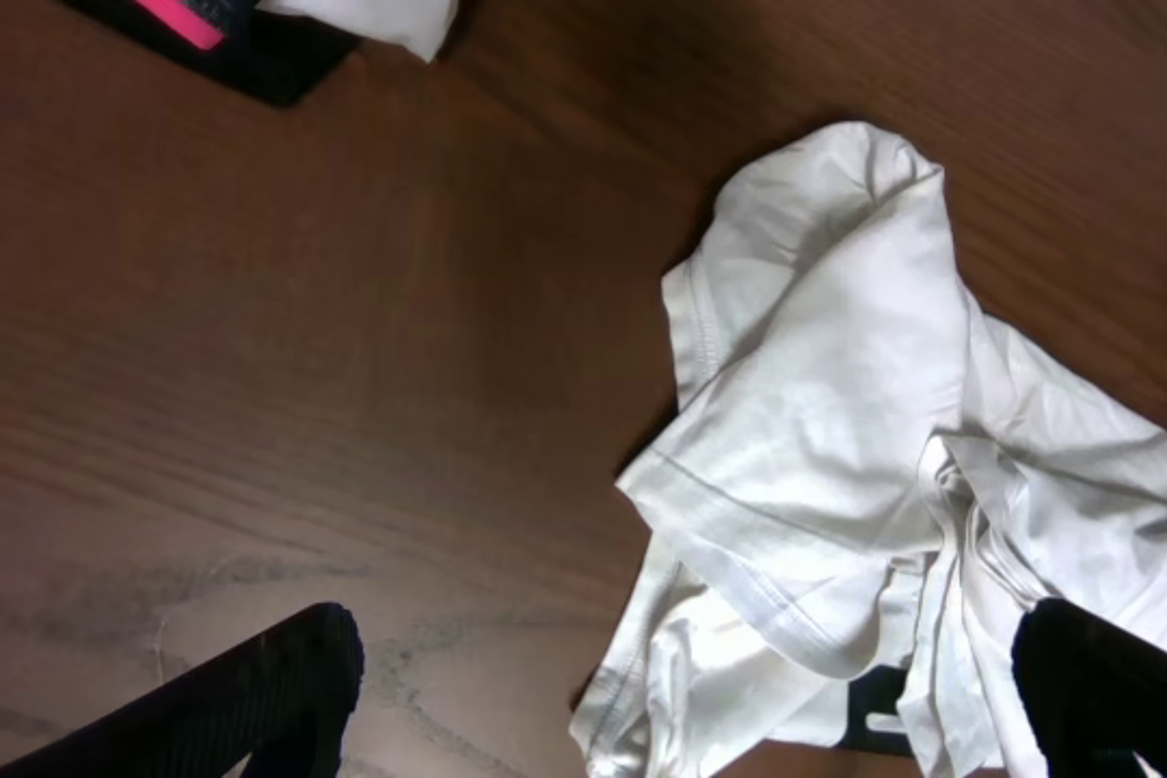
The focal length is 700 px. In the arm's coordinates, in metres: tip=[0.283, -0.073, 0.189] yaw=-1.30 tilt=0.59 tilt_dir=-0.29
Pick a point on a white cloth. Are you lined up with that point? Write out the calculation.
White cloth: at (897, 483)
Spot straight below the gripper: (520, 490)
Gap right in the image ≈ 0.163 m
Gap up in the image ≈ 0.001 m
Image right, in the arm's axes = (cos(yaw), sin(yaw)) = (cos(-1.30), sin(-1.30)) = (0.267, -0.964)
Image up, in the arm's axes = (-sin(yaw), cos(yaw)) = (0.964, 0.267)
Move = gap right × image right + gap up × image up = 0.163 × (0.267, -0.964) + 0.001 × (0.964, 0.267) = (0.044, -0.157) m
Goal = tip + move = (0.283, -0.073) + (0.044, -0.157) = (0.327, -0.230) m
Length of the move = √(0.044² + (-0.157)²) = 0.163 m
Lined up (within 0.02 m)? 0.163 ≥ 0.02, so no
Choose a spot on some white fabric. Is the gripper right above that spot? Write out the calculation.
White fabric: at (413, 31)
Spot straight below the gripper: (520, 490)
Gap right in the image ≈ -0.043 m
Gap up in the image ≈ 0.162 m
Image right, in the arm's axes = (cos(yaw), sin(yaw)) = (cos(-1.30), sin(-1.30)) = (0.267, -0.964)
Image up, in the arm's axes = (-sin(yaw), cos(yaw)) = (0.964, 0.267)
Move = gap right × image right + gap up × image up = -0.043 × (0.267, -0.964) + 0.162 × (0.964, 0.267) = (0.145, 0.085) m
Goal = tip + move = (0.283, -0.073) + (0.145, 0.085) = (0.428, 0.012) m
Length of the move = √(0.145² + 0.085²) = 0.168 m
Lined up (within 0.02 m)? 0.168 ≥ 0.02, so no
